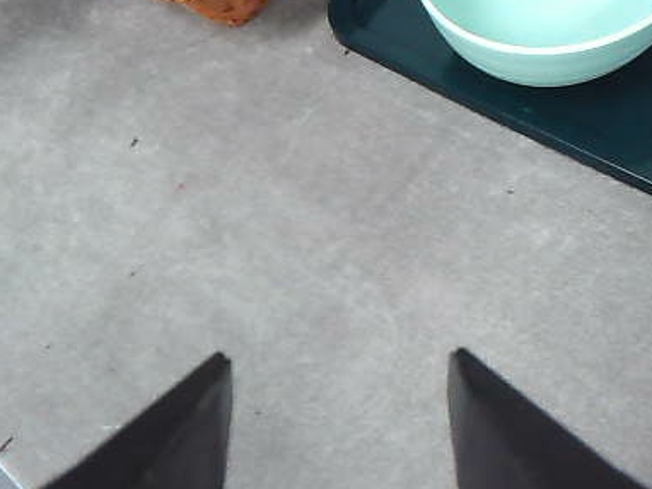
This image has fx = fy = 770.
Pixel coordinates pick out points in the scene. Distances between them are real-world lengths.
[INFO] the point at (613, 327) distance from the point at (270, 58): 9 inches
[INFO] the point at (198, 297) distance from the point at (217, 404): 10 inches
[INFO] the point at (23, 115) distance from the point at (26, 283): 4 inches
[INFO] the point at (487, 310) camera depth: 13 inches
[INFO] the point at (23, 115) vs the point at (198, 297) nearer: the point at (198, 297)
